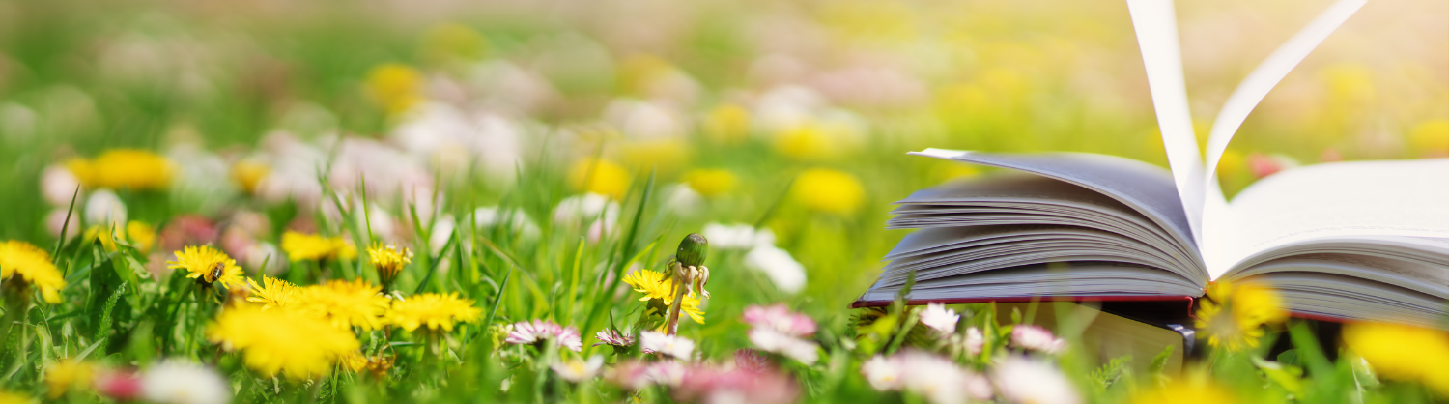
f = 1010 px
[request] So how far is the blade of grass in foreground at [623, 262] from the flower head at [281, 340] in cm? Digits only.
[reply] 20.5
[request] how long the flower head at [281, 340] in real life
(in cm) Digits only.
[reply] 4.7
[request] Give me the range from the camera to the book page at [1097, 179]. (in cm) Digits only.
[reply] 43.9
